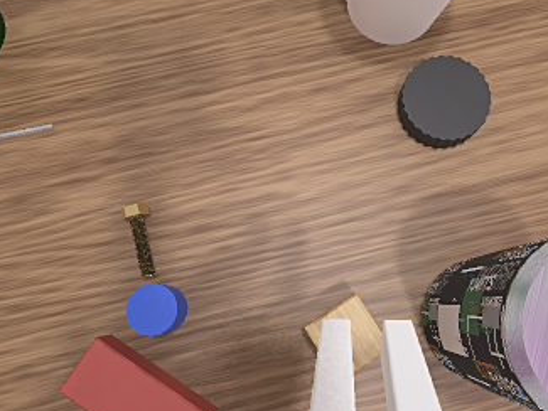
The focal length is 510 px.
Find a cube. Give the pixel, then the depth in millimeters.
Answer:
[359, 329], 243 millimeters

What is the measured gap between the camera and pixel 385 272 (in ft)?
0.914

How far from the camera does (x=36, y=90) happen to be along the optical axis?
1.018 ft

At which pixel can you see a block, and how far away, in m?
(139, 400), 0.251 m

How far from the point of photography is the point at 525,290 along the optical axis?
6.13 inches

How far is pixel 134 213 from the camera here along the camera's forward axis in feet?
0.919

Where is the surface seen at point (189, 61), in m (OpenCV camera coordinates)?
(-0.049, -0.085, 0.309)

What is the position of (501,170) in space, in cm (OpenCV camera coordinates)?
(13.1, -2.0, 28.5)

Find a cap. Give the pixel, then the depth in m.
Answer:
(444,101), 0.278 m

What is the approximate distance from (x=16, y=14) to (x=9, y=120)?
0.066 m

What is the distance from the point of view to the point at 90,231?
29.3 cm

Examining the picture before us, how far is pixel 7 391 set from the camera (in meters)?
0.279

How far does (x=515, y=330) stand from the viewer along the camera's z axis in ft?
0.506

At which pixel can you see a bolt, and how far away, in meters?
(140, 236), 0.281 meters

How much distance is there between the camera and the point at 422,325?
0.272 m

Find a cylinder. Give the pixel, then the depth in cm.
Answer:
(155, 309), 25.9 cm
